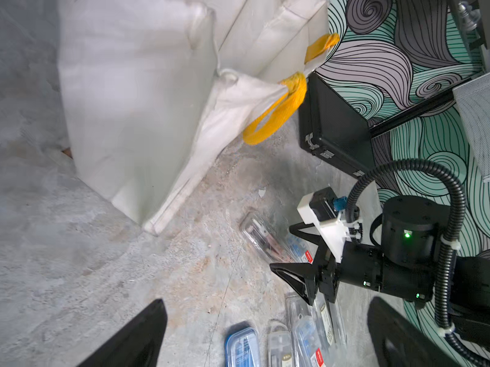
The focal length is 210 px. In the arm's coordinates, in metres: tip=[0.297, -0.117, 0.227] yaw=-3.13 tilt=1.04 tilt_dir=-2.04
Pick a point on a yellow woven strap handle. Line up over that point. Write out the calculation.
Yellow woven strap handle: at (286, 105)
Where the gripper would land: (156, 291)
Offset right in the picture ~ 0.029 m
Offset up in the picture ~ 0.136 m
Picture right, in the arm's axes = (cos(yaw), sin(yaw)) = (cos(-3.13), sin(-3.13)) = (-1.000, -0.012)
Picture up, in the arm's axes = (-sin(yaw), cos(yaw)) = (0.012, -1.000)
Move = offset right * picture right + offset up * picture up = 0.029 * (-1.000, -0.012) + 0.136 * (0.012, -1.000) = (-0.027, -0.136) m
Target = tip + move = (0.297, -0.117) + (-0.027, -0.136) = (0.270, -0.253) m
Distance to move = sqrt((-0.027)**2 + (-0.136)**2) = 0.139 m
Lined up to begin with (within 0.02 m)? 0.139 >= 0.02, so no
